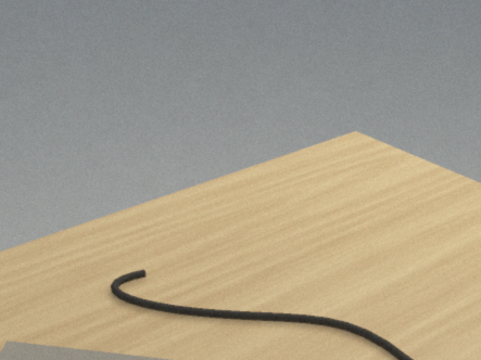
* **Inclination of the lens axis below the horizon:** 25°
